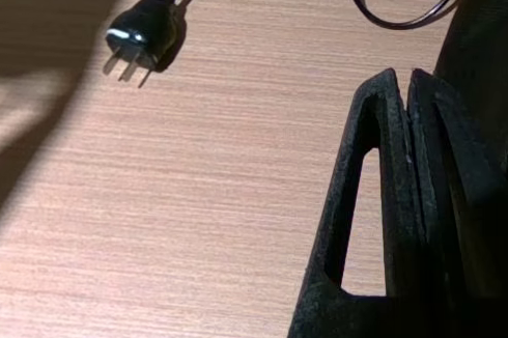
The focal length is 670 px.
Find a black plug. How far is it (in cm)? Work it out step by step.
Position in the image: (144, 35)
Endpoints: (105, 36), (180, 40)
Span in pixels = √((180 − 105)² + (40 − 36)²) = 75 px
Actual span ≈ 3.9 cm
Depth = focal length × actual span / span in pixels = 670 × 3.9 / 75 = 34.8 cm
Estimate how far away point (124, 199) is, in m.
0.329
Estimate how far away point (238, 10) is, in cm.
38.4
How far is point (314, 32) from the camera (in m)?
0.377
